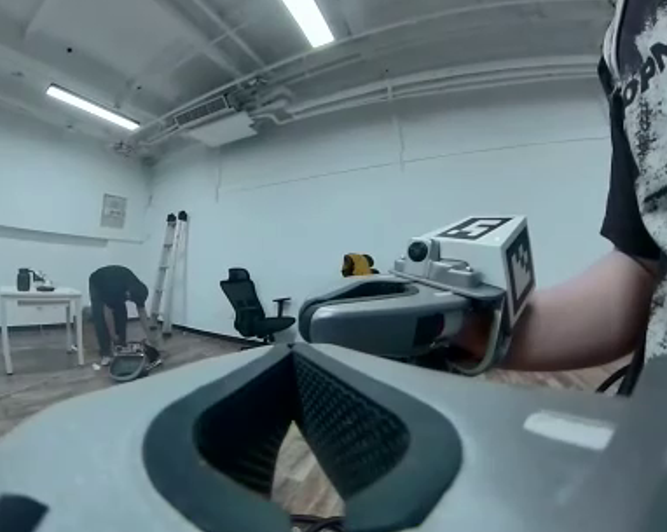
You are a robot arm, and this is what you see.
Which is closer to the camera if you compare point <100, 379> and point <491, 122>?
That would be point <100, 379>.
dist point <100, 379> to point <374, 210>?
That's roughly 3.30 m.
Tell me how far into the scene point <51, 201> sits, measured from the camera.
The depth is 2.51 m.
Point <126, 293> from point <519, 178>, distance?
Somewhere around 4.37 m.
